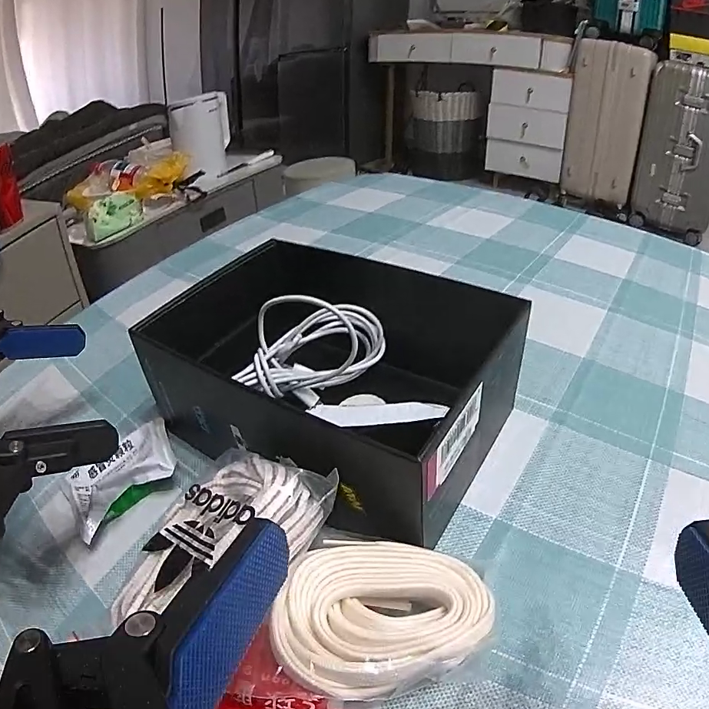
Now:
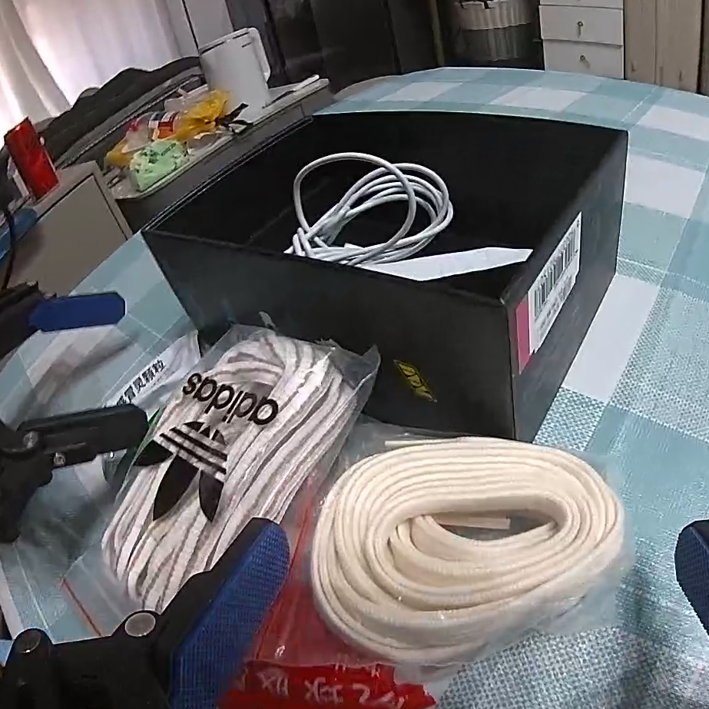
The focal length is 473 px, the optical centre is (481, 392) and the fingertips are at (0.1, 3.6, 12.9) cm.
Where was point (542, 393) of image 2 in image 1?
[445, 508]
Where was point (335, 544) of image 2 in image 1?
[289, 613]
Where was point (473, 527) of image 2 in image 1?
[386, 607]
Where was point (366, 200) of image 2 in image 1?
[315, 330]
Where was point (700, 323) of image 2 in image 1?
[578, 455]
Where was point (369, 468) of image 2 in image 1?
[314, 560]
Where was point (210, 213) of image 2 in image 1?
[182, 320]
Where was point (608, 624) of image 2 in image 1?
[487, 679]
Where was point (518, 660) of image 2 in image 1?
[422, 703]
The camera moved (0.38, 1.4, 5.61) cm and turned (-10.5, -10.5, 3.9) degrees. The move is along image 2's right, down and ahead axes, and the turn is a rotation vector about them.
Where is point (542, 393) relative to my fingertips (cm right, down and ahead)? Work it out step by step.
Match in image 1: (445, 508)
Lens distortion: too large to triangulate
Depth by eye ≈ 16.3 cm
Right of the camera = (x - centre x) · depth / focal length = (542 - 481) · 16.3 / 473 = 2.1 cm
Down from the camera = (y - centre y) · depth / focal length = (393 - 392) · 16.3 / 473 = 0.0 cm
From the fingertips = (right, down, depth) - fingertips = (2.1, 0.0, 16.3) - (0.1, 3.6, 12.9) = (2.0, -3.6, 3.4) cm
Is that point where the fingertips would close? no
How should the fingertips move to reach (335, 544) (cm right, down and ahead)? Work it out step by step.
Match in image 1: (289, 613)
Lens distortion: too large to triangulate
Depth by eye ≈ 11.7 cm
Right of the camera ≈ -3.9 cm
Down from the camera ≈ 4.0 cm
From the fingertips = (right, down, depth) - fingertips = (-3.9, 4.0, 11.7) - (0.1, 3.6, 12.9) = (-4.0, 0.4, -1.2) cm
Is that point where the fingertips would close? maybe
